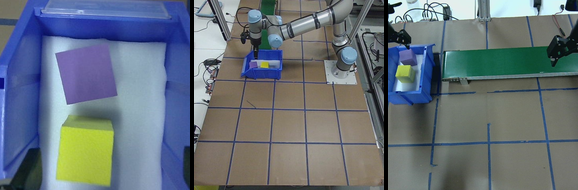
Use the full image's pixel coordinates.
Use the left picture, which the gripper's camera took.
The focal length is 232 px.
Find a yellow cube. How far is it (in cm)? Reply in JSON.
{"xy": [85, 157], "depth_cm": 25.3}
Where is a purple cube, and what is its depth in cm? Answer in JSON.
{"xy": [87, 74], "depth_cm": 27.3}
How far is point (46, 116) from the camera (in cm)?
31.4
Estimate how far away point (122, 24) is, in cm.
28.7
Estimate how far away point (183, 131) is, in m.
0.249
